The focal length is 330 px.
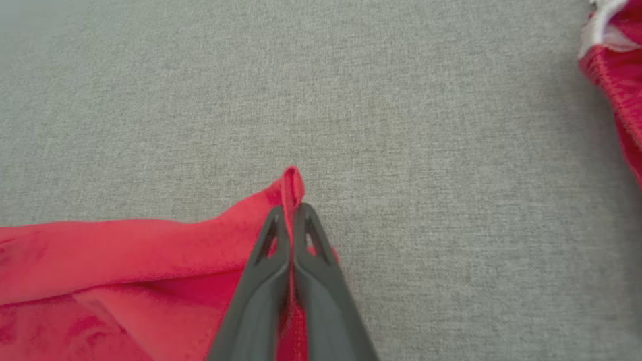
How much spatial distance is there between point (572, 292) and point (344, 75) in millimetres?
140

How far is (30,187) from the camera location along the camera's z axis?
0.193 m

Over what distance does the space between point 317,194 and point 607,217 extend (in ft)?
0.380

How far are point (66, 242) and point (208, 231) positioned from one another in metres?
0.087

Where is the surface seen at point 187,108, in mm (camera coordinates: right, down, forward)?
(-82, -45, 197)

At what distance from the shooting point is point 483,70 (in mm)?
178

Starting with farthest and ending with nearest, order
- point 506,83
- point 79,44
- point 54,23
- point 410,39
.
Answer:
point 54,23 → point 79,44 → point 410,39 → point 506,83

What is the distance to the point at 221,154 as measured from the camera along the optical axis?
7.05 inches

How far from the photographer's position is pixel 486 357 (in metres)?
0.128

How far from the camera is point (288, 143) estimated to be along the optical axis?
6.92 inches

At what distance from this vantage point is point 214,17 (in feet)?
0.770

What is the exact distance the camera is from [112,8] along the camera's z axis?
27.3 centimetres

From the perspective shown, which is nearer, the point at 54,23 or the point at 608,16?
the point at 608,16

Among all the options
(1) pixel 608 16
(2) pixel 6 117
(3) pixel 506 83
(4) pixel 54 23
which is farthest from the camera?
(4) pixel 54 23

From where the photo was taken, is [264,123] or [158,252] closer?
[158,252]

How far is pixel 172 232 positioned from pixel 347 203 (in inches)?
3.36

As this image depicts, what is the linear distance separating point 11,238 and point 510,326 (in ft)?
0.808

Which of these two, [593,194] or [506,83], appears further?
[506,83]

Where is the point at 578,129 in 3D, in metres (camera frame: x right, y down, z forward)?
(0.112, -0.022, 0.158)

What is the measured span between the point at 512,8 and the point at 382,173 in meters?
0.122

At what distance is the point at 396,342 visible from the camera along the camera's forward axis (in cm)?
13.3

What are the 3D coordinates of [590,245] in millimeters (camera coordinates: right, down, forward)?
(104, 25, 138)

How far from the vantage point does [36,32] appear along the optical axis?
0.923 ft
